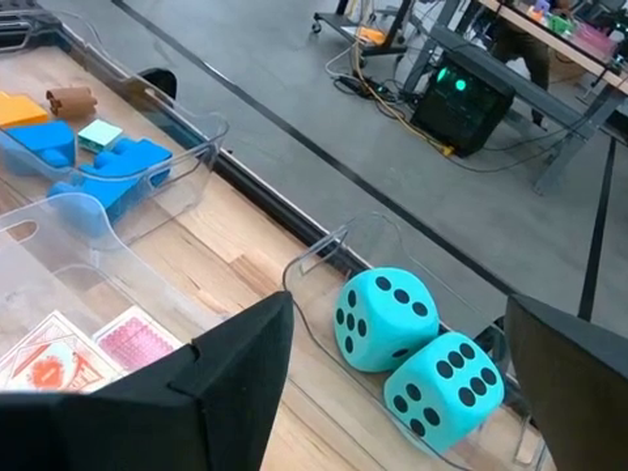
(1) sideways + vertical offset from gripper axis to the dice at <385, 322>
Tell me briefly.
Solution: You'd move 0.012 m to the right and 0.156 m down.
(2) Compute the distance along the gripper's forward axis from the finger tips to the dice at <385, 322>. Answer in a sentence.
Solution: In the gripper's forward direction, the gap from the tips to the dice at <385, 322> measures 0.243 m.
